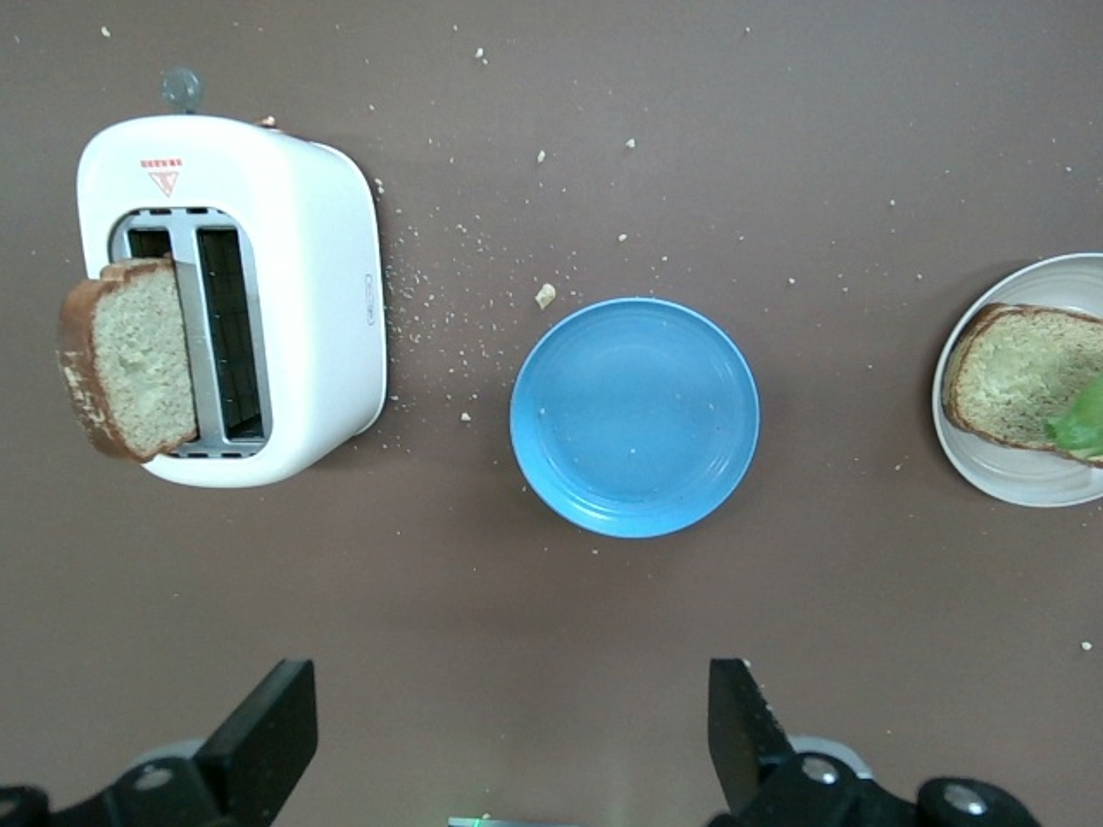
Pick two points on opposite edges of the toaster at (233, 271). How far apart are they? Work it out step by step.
Actual size: about 21.4 cm
Edge pixels: (216, 118), (257, 484)
Size in pixels = sqrt((257 - 216)^2 + (484 - 118)^2) = 368 px
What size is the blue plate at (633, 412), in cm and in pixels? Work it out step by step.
Actual size: about 19.8 cm
Edge pixels: (510, 417), (759, 417)
Size in pixels = 759 - 510 = 249 px
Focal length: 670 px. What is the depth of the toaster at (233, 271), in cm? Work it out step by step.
Depth = focal length * actual size / size in pixels = 670 * 21.4 / 368 = 39.0 cm
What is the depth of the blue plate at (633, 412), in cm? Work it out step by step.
Depth = focal length * actual size / size in pixels = 670 * 19.8 / 249 = 53.3 cm
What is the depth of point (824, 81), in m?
0.486
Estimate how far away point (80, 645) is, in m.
0.646
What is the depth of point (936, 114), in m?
0.487
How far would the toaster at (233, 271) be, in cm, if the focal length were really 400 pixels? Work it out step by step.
Depth = focal length * actual size / size in pixels = 400 * 21.4 / 368 = 23.3 cm
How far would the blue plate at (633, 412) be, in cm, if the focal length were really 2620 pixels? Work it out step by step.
Depth = focal length * actual size / size in pixels = 2620 * 19.8 / 249 = 208.3 cm
